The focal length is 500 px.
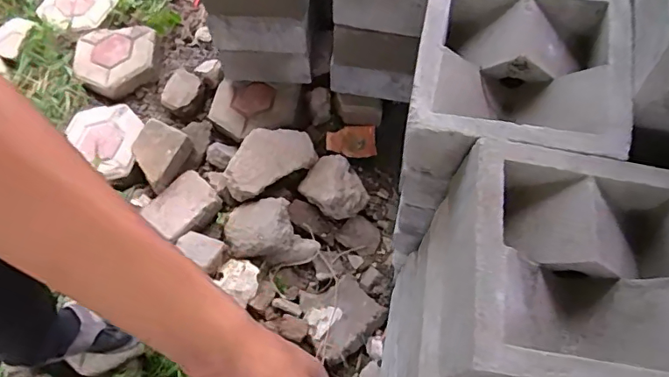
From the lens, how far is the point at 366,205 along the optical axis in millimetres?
1084

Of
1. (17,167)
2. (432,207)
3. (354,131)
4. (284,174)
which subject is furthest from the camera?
(354,131)

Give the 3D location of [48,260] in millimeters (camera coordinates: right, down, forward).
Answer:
(-163, 41, 287)

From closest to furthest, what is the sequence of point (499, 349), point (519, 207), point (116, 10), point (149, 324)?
1. point (149, 324)
2. point (499, 349)
3. point (519, 207)
4. point (116, 10)

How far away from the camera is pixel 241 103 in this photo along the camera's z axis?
45.40 inches

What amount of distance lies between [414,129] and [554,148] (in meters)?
0.126

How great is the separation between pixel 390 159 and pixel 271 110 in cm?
29.2

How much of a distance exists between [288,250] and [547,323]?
67.8cm

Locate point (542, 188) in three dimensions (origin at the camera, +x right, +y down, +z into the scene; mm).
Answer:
(190, 0, 460)

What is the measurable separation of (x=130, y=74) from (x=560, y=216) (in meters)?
1.072

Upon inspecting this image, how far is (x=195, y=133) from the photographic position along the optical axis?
3.781ft

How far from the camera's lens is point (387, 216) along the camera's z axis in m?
1.082

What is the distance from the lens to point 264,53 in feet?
3.527

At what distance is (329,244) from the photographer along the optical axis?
1.067 m

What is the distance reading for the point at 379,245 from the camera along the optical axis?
1062 mm

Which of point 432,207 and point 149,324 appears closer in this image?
point 149,324

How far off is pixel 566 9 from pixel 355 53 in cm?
53.8

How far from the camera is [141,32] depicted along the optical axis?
124.7cm

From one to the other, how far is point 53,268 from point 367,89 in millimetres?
904

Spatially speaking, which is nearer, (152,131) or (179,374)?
(179,374)

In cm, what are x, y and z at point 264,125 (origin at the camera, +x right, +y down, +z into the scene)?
(-15.5, -13.9, 112.1)

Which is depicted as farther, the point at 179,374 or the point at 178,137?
the point at 178,137

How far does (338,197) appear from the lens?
1.021 meters
